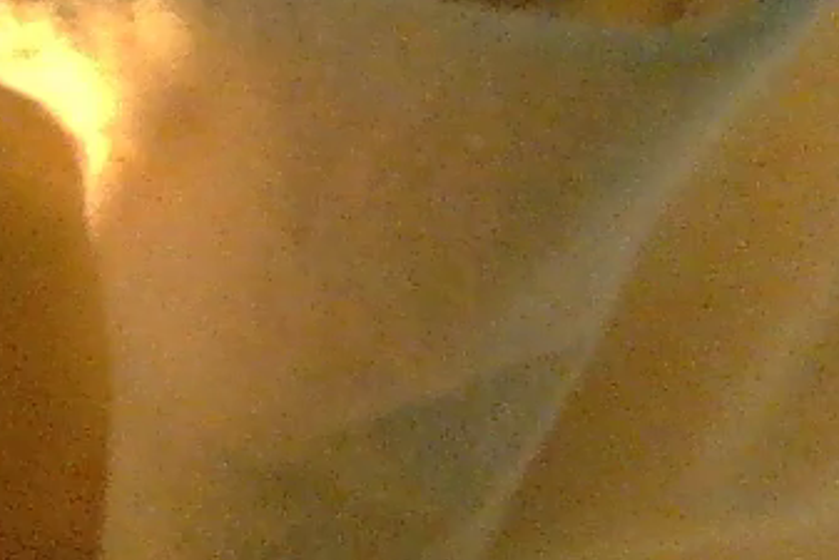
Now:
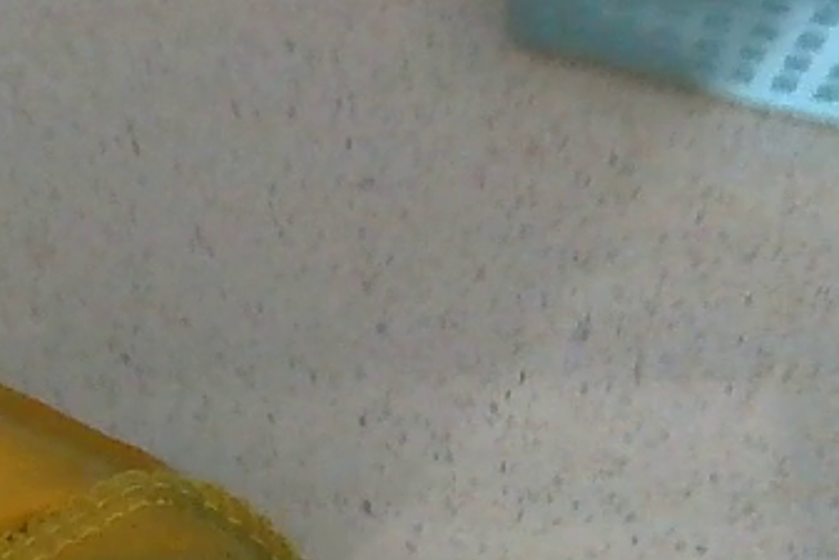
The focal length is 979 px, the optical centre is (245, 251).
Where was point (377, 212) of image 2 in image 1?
out of view
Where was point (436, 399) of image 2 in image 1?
out of view
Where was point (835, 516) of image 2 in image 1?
out of view
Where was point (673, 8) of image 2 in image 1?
out of view
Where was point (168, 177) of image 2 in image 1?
out of view
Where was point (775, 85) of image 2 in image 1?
out of view
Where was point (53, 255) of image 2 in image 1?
out of view
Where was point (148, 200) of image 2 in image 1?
out of view
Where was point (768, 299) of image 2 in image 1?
out of view
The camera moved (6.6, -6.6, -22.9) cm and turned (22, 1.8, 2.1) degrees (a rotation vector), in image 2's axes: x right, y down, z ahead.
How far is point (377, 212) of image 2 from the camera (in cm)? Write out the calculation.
Match in image 1: out of view, so can't triangulate
Estimated depth ≈ 39.2 cm
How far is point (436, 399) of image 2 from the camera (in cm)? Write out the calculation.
Match in image 1: out of view, so can't triangulate
Estimated depth ≈ 36.2 cm
